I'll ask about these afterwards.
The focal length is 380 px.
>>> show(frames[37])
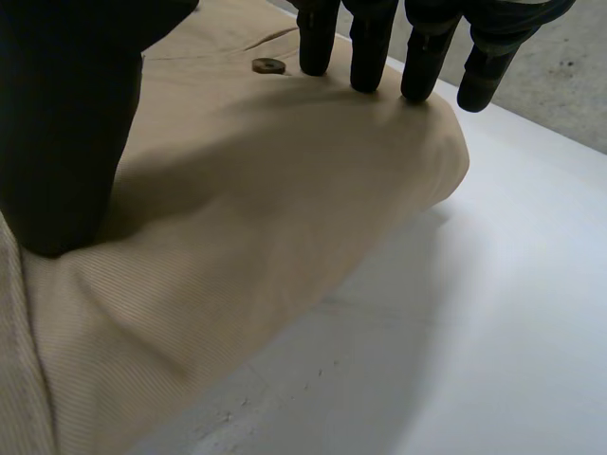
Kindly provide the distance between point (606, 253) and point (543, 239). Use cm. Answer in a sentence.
A straight line from point (606, 253) to point (543, 239) would be 4.8cm long.
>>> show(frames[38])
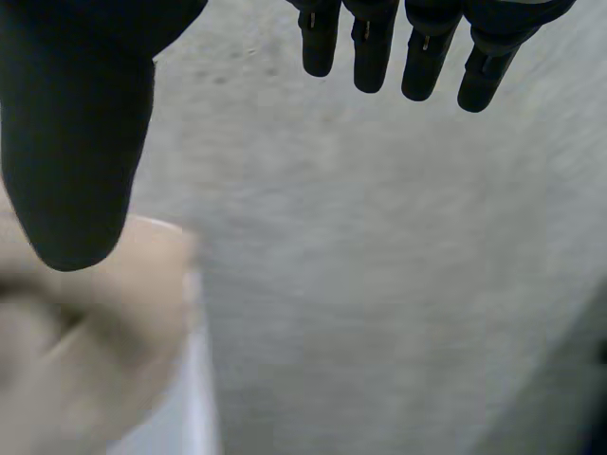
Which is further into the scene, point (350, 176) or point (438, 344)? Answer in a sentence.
Of point (350, 176) and point (438, 344), the one sitting further away is point (438, 344).
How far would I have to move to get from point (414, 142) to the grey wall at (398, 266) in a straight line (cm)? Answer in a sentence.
A string stretched from point (414, 142) to the grey wall at (398, 266) would measure 22.3cm.
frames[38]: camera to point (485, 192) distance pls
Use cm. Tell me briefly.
The camera is separated from point (485, 192) by 68.9cm.
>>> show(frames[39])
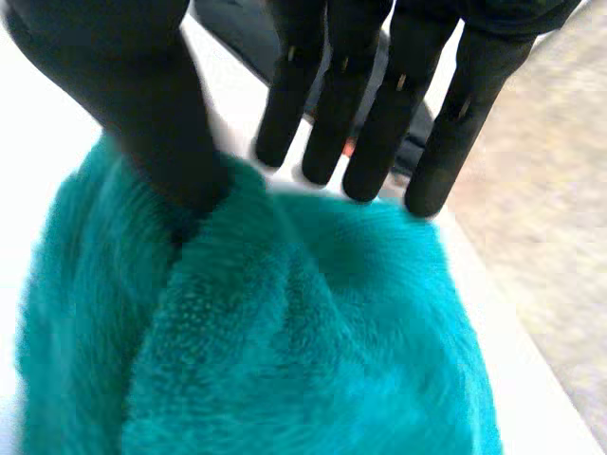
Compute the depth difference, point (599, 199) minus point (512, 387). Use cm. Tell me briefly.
The depth offset of point (599, 199) relative to point (512, 387) is 20.0cm.
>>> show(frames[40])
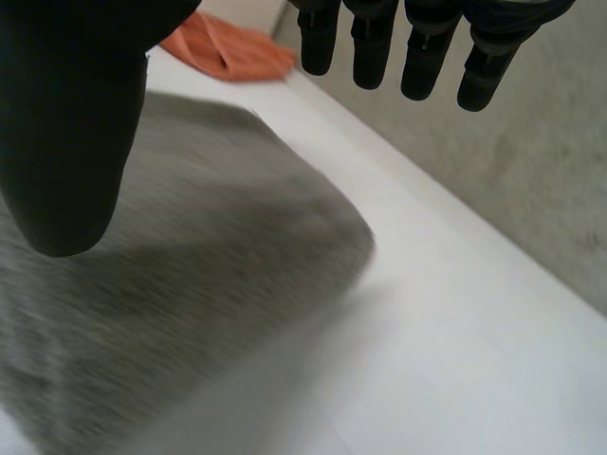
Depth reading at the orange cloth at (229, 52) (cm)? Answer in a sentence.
Looking through the camera, the orange cloth at (229, 52) is about 55.2cm away.
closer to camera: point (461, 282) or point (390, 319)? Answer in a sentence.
Looking at point (461, 282) and point (390, 319), the camera sits closer to point (390, 319).
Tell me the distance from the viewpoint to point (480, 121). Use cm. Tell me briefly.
The distance from the camera to point (480, 121) is 62.4cm.
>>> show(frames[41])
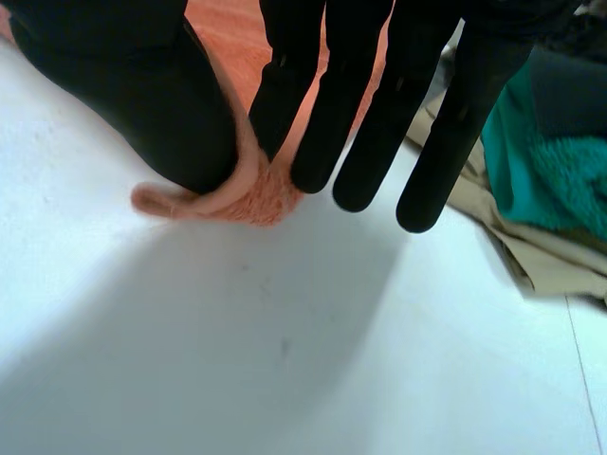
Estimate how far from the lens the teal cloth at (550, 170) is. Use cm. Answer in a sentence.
The distance from the camera to the teal cloth at (550, 170) is 18.4cm.
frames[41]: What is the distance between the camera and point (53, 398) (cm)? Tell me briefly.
Point (53, 398) sits 9.4cm from the camera.
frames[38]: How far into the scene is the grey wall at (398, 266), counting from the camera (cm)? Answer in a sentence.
The camera sees the grey wall at (398, 266) at a depth of 68.2cm.
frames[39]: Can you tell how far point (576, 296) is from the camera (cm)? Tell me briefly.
The camera's distance to point (576, 296) comes out to 58.7cm.
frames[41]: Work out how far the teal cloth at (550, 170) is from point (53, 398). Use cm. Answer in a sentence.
The distance from the teal cloth at (550, 170) to point (53, 398) is 22.0cm.
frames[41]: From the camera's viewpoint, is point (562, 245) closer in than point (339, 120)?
No
